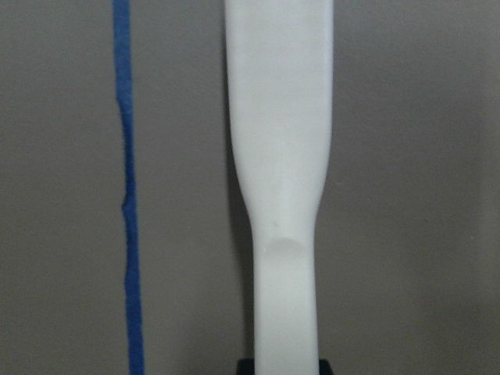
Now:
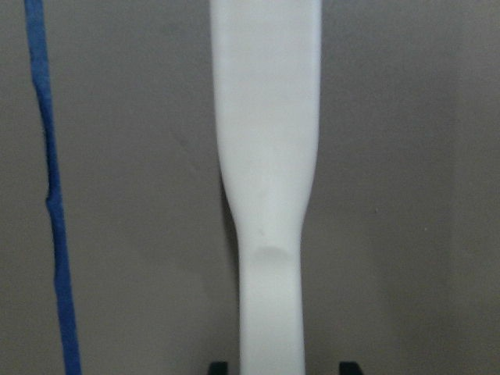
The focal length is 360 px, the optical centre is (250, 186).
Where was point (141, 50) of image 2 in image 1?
hidden
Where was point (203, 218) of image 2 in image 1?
hidden
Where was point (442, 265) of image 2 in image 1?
out of view
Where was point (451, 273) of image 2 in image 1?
out of view
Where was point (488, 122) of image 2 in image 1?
out of view
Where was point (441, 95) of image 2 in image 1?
out of view
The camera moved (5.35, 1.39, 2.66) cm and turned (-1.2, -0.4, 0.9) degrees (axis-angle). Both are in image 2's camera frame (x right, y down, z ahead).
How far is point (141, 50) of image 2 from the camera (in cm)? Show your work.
Match in image 1: hidden, so can't triangulate
Depth by eye ≈ 18.6 cm
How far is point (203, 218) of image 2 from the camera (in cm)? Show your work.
Match in image 1: hidden, so can't triangulate
Depth by eye ≈ 19.8 cm
